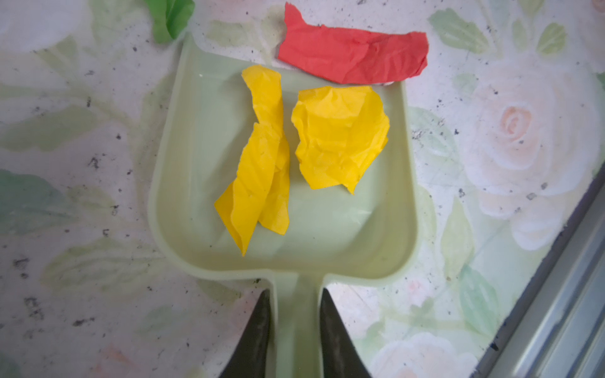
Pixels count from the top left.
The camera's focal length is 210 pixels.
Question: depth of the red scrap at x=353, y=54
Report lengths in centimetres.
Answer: I'd say 13.3 cm.

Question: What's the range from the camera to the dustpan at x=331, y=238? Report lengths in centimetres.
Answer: That's 11.8 cm.

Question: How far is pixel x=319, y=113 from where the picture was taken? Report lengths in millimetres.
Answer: Roughly 104 mm from the viewpoint.

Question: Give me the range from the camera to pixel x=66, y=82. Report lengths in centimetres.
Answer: It's 11.3 cm away.

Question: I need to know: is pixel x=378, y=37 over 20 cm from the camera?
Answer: No

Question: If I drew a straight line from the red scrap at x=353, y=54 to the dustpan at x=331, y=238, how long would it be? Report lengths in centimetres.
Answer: Somewhere around 10.7 cm.

